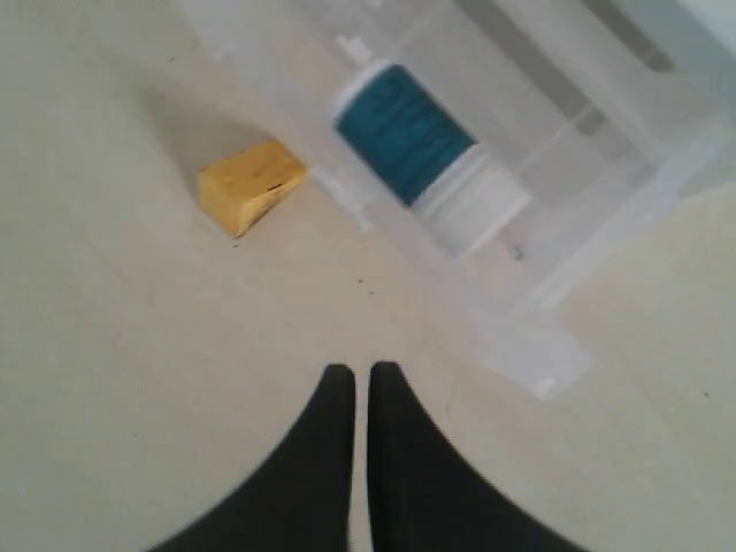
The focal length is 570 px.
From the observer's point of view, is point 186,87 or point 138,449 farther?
point 186,87

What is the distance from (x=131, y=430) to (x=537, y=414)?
0.840ft

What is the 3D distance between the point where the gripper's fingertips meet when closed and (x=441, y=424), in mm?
262

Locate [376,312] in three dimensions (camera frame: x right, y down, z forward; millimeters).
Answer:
(7, 40, 374)

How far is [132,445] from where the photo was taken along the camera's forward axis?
35.0 cm

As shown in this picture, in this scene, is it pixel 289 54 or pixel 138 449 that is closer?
pixel 138 449

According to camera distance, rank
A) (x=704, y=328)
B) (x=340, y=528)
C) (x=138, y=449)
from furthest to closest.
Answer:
(x=704, y=328) > (x=138, y=449) > (x=340, y=528)

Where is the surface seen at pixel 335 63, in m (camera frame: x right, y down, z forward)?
(-0.022, -0.133, 0.399)

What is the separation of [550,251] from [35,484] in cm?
35.2

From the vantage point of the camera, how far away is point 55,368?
0.355 m

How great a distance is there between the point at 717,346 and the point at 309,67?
0.337 metres

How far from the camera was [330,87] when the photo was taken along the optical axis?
1.301ft

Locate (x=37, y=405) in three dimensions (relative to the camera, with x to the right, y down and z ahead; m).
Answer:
(-0.201, 0.094, 0.350)

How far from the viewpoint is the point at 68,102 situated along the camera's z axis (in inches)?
15.08

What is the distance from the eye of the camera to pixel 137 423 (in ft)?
1.157

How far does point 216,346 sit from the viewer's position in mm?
364

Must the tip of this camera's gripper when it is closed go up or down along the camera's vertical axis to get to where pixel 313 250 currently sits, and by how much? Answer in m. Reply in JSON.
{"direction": "up", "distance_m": 0.033}

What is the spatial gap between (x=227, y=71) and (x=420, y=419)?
0.353m

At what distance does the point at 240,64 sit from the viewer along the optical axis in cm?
39.6

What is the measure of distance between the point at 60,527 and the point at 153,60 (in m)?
0.302

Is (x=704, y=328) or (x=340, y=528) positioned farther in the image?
(x=704, y=328)

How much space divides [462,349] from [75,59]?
326mm

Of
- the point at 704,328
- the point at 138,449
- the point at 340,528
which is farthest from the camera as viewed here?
the point at 704,328

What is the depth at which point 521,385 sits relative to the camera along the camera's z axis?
1.221 ft

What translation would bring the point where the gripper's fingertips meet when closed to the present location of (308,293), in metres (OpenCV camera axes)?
(-0.037, -0.005, 0.254)

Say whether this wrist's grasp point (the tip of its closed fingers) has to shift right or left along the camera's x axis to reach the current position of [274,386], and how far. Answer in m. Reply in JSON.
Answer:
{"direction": "left", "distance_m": 0.058}

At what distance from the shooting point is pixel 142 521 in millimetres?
344
